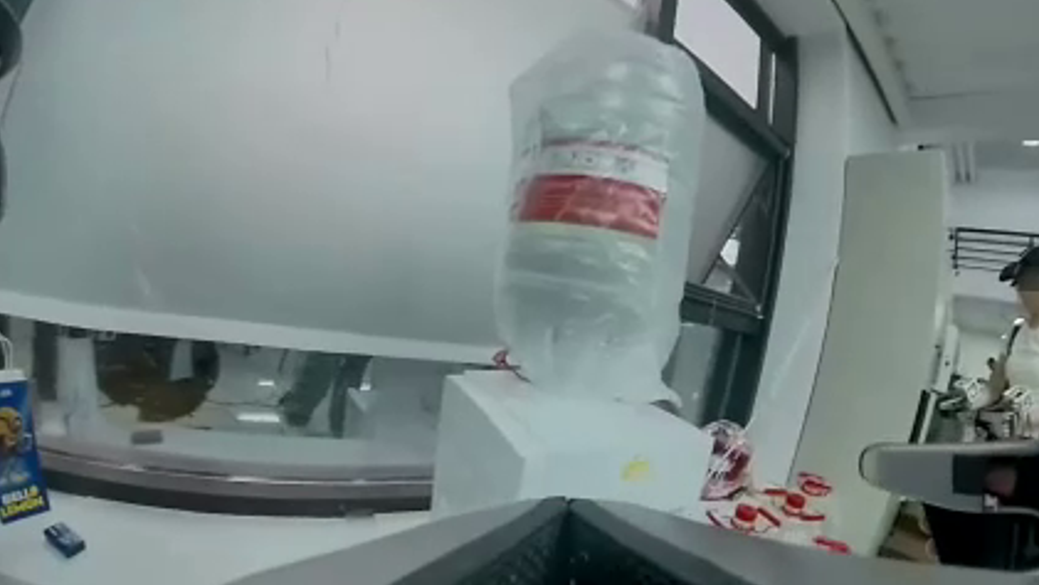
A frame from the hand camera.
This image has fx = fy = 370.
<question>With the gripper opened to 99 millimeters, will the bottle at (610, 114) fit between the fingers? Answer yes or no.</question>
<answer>no</answer>
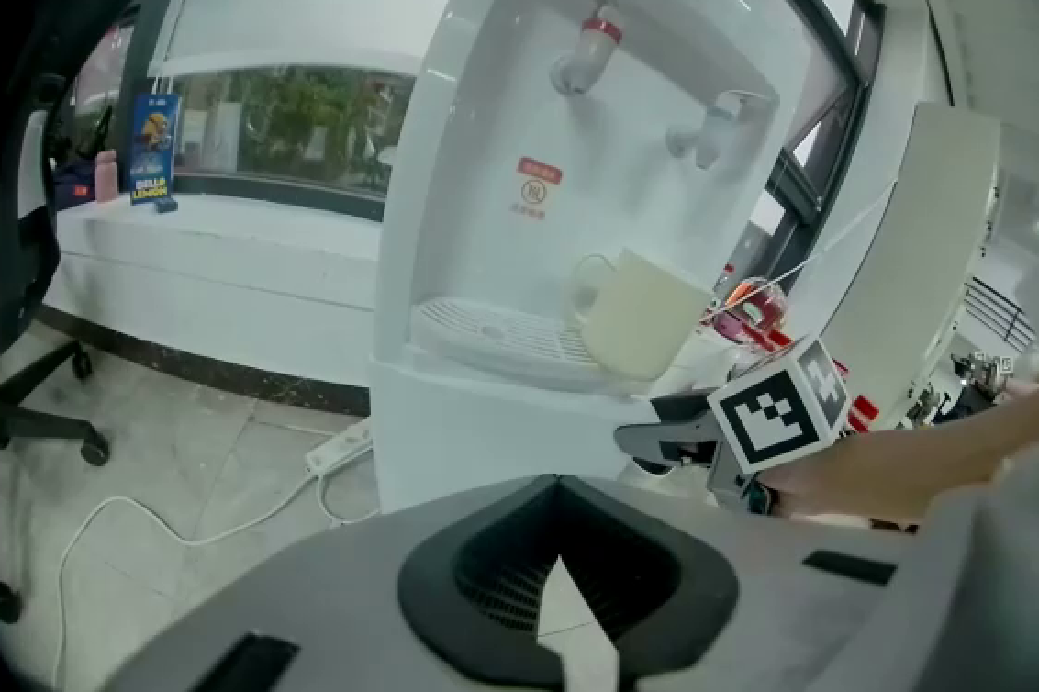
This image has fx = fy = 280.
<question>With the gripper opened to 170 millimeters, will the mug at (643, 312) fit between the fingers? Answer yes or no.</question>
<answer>yes</answer>
